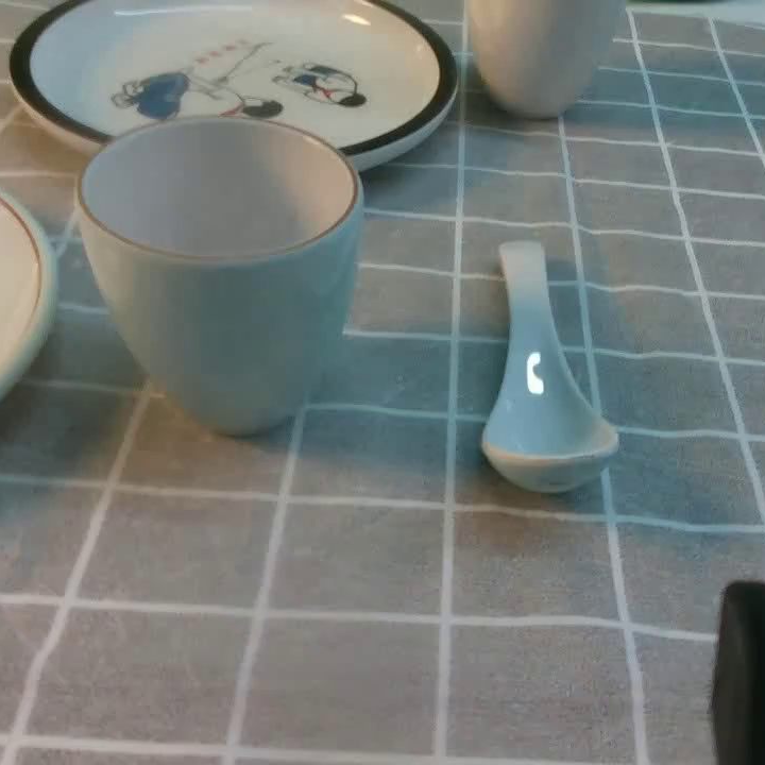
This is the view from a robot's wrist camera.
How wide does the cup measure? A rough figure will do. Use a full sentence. To fit around the cup, the fingers should spread 3 inches.
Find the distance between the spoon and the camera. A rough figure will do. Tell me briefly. The depth of the spoon is 12 inches.
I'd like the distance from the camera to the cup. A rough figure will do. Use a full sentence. The distance between the camera and the cup comes out to 9 inches.
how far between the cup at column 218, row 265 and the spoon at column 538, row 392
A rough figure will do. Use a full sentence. Taking depth into account, the cup and the spoon are 5 inches apart.
